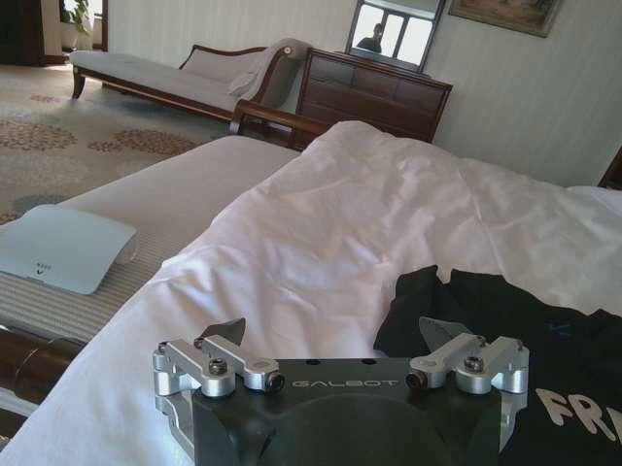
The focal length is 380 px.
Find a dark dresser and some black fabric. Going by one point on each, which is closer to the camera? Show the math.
Dark dresser: at (398, 101), depth: about 298.5 cm
Black fabric: at (575, 347), depth: about 51.1 cm
Compare the depths: 51.1 < 298.5
Answer: black fabric
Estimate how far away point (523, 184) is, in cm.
138.2
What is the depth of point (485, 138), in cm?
340.3
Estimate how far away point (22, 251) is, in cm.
64.1
